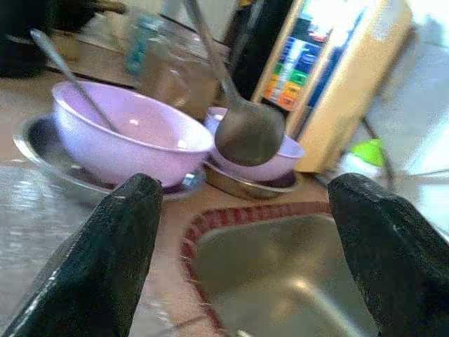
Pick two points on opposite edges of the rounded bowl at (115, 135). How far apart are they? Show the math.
Actual size ≈ 12.3 cm
Opposite edges: (54, 113), (198, 166)
Size in the image = √((198 - 54)² + (166 - 113)²) = 153 px
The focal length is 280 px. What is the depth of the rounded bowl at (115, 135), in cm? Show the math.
Distance from the camera = focal length · actual size / size in the image = 280 · 12.3 / 153 = 22.5 cm
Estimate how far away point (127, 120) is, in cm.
30.5
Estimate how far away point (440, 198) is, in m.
0.42
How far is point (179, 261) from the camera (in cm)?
21.3
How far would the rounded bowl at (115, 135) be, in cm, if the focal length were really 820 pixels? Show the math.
Distance from the camera = focal length · actual size / size in the image = 820 · 12.3 / 153 = 65.9 cm
